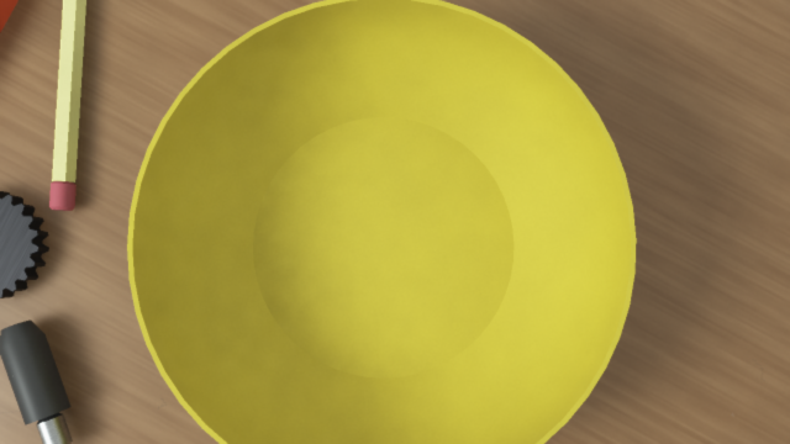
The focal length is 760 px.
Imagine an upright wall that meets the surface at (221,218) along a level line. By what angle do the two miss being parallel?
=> Roughly 50 deg
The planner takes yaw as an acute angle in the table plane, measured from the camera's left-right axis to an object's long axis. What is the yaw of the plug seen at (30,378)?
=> Roughly 69 deg
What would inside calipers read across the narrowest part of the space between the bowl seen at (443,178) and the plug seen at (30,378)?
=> Roughly 0.060 m
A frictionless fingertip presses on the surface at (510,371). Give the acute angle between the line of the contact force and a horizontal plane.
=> Roughly 49 deg
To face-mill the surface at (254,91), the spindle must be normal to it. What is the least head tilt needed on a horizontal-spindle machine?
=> Roughly 37 deg
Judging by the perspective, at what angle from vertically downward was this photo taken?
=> Roughly 3 deg
